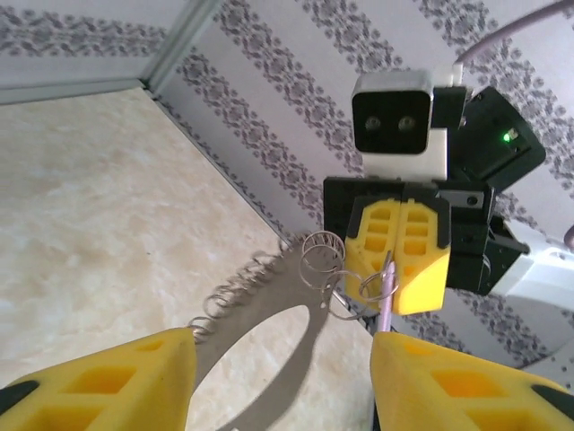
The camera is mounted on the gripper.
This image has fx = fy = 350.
What is the depth gap between the gripper fingertips and the thin pale-purple key @ (x=385, y=307), along the approach direction only? In cm, please.
=> Approximately 5.5 cm
Could you tell me how far to the left or right the thin pale-purple key @ (x=385, y=307) is from the fingers? In cm, please.
=> Right by 4.5 cm
